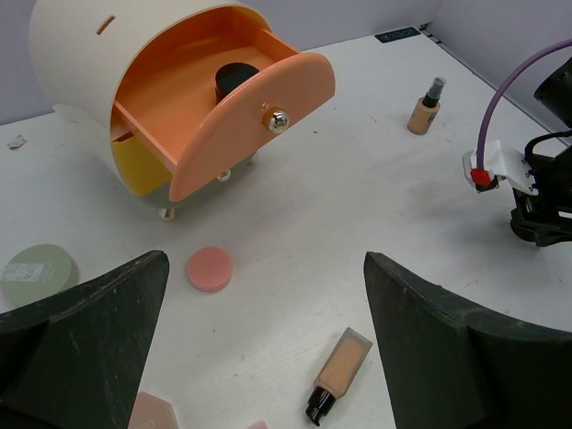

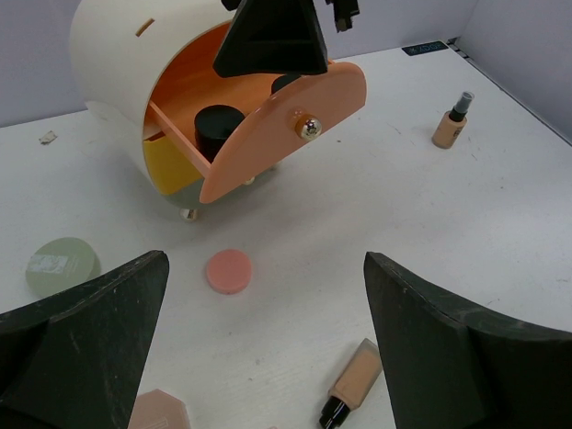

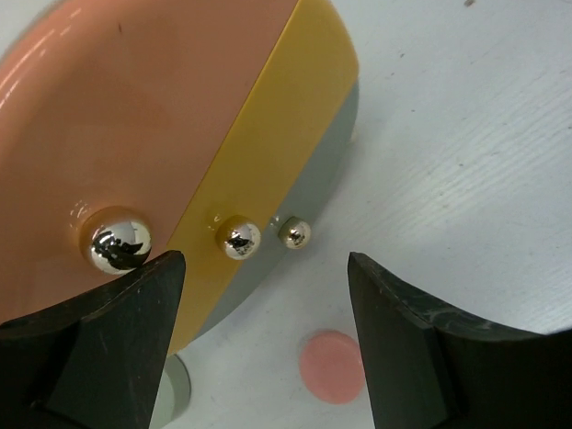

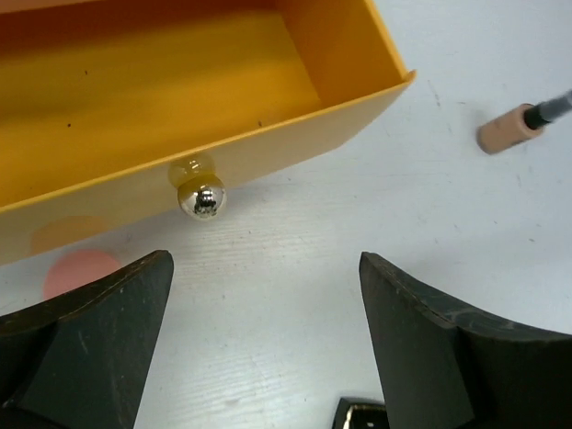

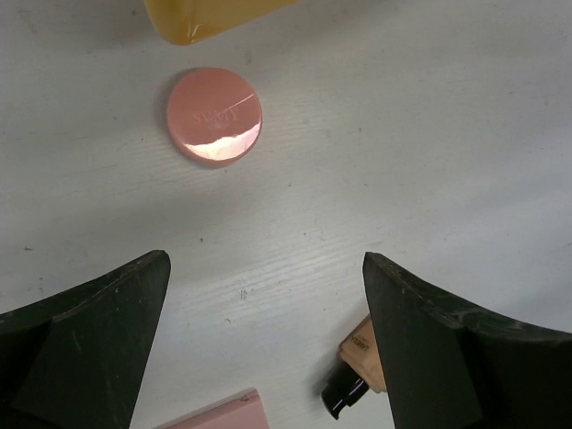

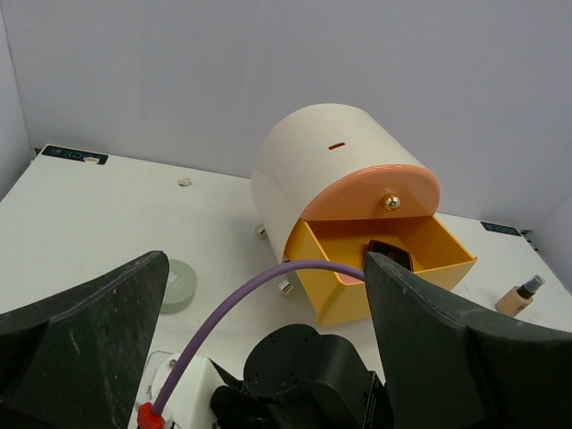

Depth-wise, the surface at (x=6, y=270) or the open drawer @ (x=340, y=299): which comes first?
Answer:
The open drawer @ (x=340, y=299).
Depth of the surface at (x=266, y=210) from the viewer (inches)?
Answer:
Roughly 20.8 inches.
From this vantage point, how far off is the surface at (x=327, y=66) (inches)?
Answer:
Roughly 25.0 inches.
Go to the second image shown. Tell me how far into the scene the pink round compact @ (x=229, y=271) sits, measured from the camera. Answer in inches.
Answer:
Roughly 17.3 inches.
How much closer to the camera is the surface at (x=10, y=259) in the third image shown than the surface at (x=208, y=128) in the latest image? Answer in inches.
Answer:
23.0 inches.
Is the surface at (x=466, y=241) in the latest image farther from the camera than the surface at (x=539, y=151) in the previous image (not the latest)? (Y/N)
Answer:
Y.
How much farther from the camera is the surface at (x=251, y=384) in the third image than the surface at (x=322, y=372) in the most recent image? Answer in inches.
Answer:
5.2 inches.
